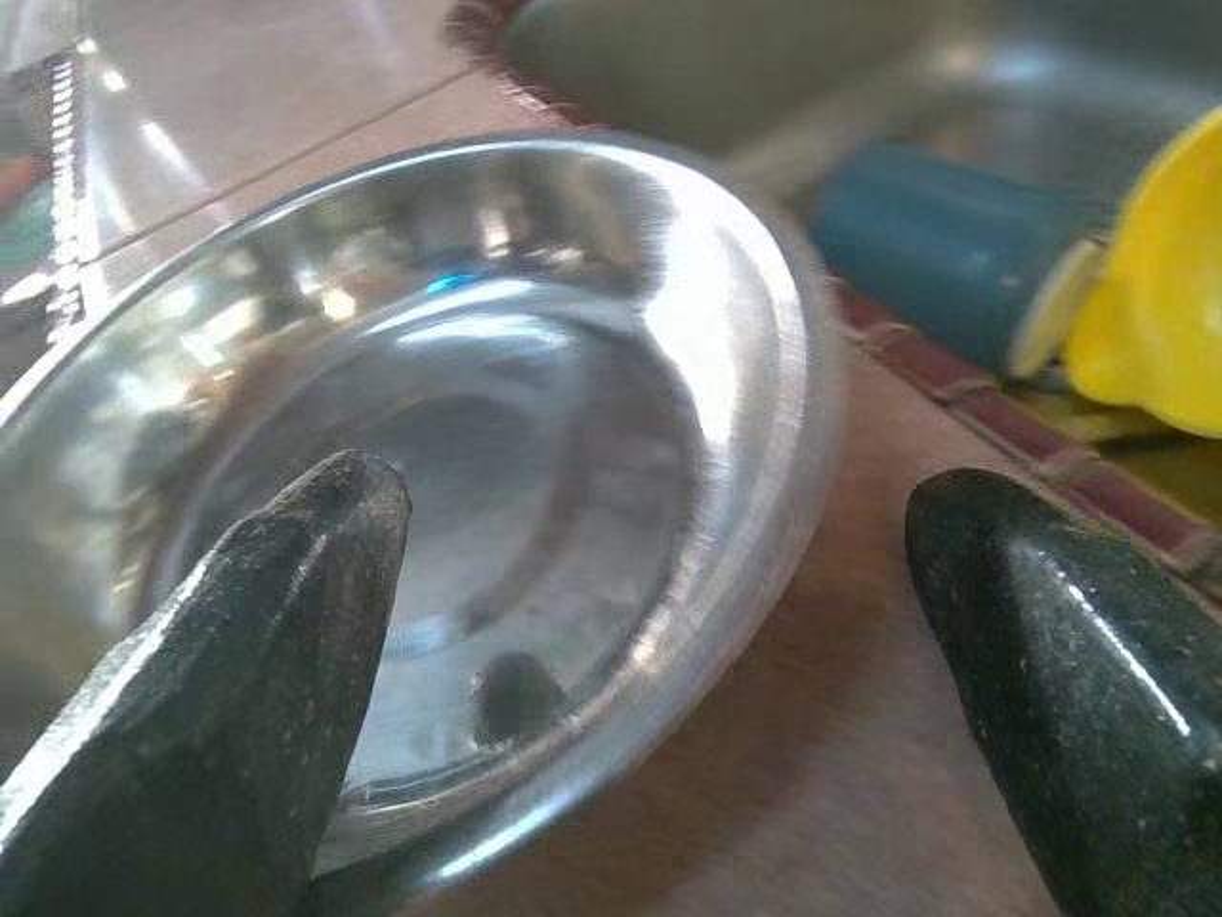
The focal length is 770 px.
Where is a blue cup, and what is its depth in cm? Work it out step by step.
Location: (957, 247)
Edge pixels: (821, 205), (1074, 302)
Span in pixels = √((1074 − 821)² + (302 − 205)²) = 271 px
Real span ≈ 10.0 cm
Depth = focal length × real span / span in pixels = 770 × 10.0 / 271 = 28.4 cm
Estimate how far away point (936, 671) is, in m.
0.099
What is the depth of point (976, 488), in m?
0.087
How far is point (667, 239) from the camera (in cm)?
13.8
